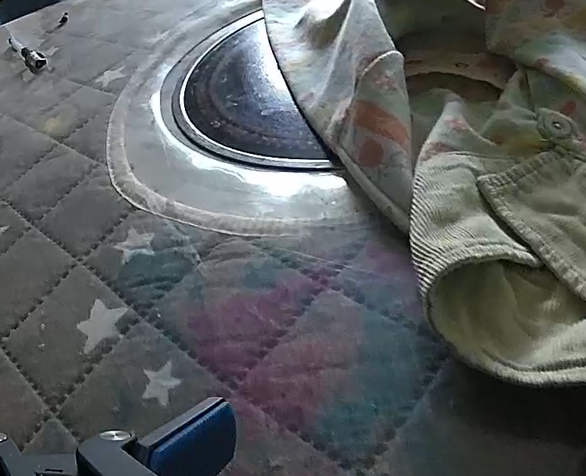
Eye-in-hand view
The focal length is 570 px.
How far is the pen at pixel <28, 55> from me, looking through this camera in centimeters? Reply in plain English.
The camera sees the pen at pixel <28, 55> at a depth of 46 cm.

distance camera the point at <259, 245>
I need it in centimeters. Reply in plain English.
The distance from the camera to the point at <259, 245> is 24 cm.

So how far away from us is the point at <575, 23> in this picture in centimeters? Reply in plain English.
The point at <575, 23> appears at a camera distance of 30 cm.

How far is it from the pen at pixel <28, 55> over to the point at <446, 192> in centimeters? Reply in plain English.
A straight line from the pen at pixel <28, 55> to the point at <446, 192> would be 44 cm long.

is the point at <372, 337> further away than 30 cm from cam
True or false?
false

